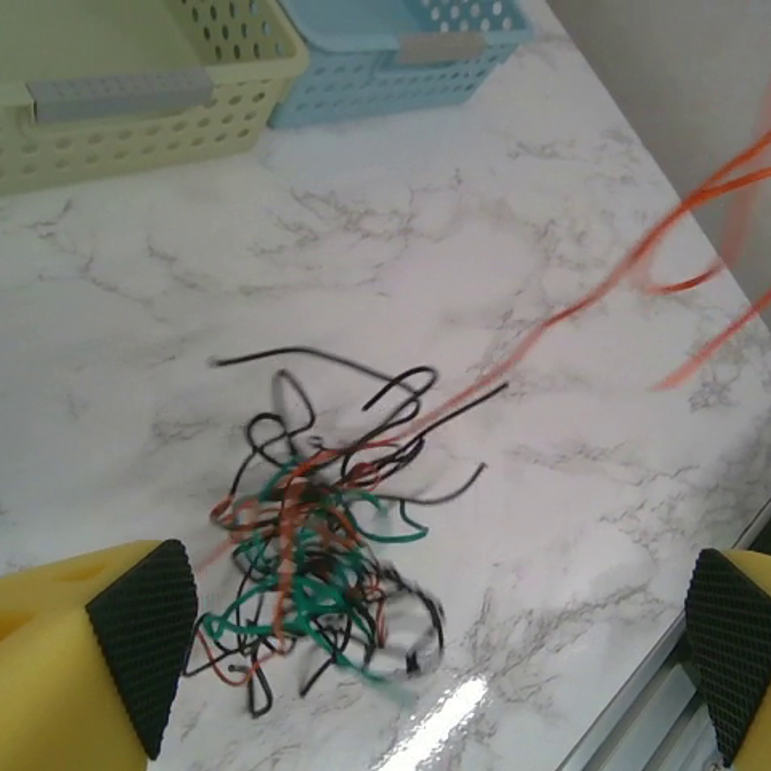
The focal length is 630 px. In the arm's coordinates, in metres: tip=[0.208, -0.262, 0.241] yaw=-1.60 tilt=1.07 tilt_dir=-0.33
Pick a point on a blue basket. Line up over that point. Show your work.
Blue basket: pixel (383, 55)
Going straight down, the gripper lands at: (188, 661)
Gap right in the picture ≈ 0.034 m
Gap up in the picture ≈ 0.339 m
Picture right, in the arm's axes = (cos(yaw), sin(yaw)) = (cos(-1.60), sin(-1.60)) = (-0.029, -1.000)
Picture up, in the arm's axes = (-sin(yaw), cos(yaw)) = (1.000, -0.029)
Move = gap right × picture right + gap up × picture up = 0.034 × (-0.029, -1.000) + 0.339 × (1.000, -0.029) = (0.338, -0.044) m
New position = tip + move = (0.208, -0.262) + (0.338, -0.044) = (0.546, -0.306) m
Length of the move = √(0.338² + (-0.044)²) = 0.341 m
Lined up before moving (within 0.02 m)? 0.341 ≥ 0.02, so no
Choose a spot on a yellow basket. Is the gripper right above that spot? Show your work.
Yellow basket: pixel (50, 92)
Going straight down, the gripper lands at: (188, 661)
Gap right in the picture ≈ -0.110 m
Gap up in the picture ≈ 0.203 m
Picture right, in the arm's axes = (cos(yaw), sin(yaw)) = (cos(-1.60), sin(-1.60)) = (-0.029, -1.000)
Picture up, in the arm's axes = (-sin(yaw), cos(yaw)) = (1.000, -0.029)
Move = gap right × picture right + gap up × picture up = -0.110 × (-0.029, -1.000) + 0.203 × (1.000, -0.029) = (0.206, 0.104) m
New position = tip + move = (0.208, -0.262) + (0.206, 0.104) = (0.414, -0.158) m
Length of the move = √(0.206² + 0.104²) = 0.231 m
Lined up (within 0.02 m)? 0.231 ≥ 0.02, so no
